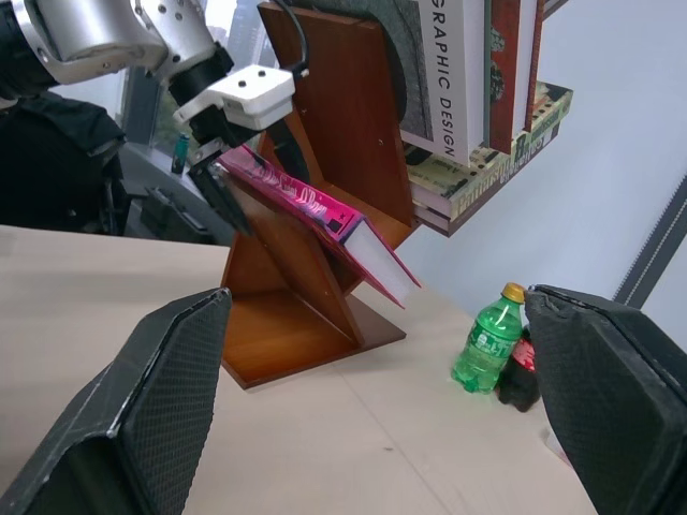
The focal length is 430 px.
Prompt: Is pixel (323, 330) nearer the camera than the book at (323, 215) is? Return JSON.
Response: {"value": false}

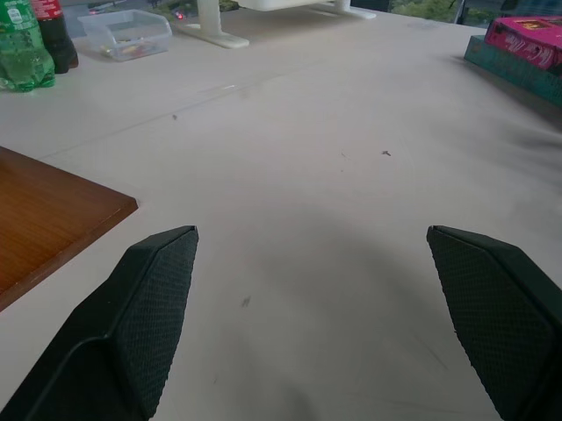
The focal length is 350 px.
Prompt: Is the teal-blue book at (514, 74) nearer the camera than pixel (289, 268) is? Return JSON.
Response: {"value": false}

